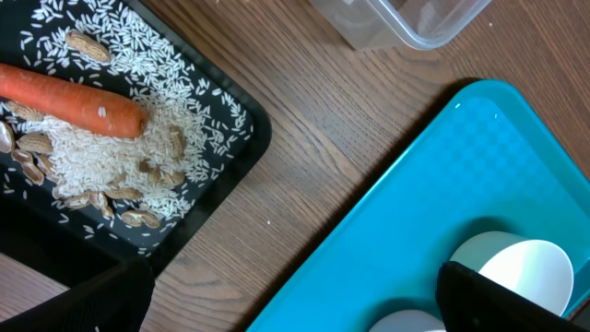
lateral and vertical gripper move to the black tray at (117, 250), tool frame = Left: 14.9 cm, then down: 9.9 cm
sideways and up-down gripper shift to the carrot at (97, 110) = Left: 13.1 cm, then up: 2.0 cm
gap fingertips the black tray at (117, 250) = 21.6 cm
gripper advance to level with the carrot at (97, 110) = 12.1 cm
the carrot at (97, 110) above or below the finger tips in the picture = Above
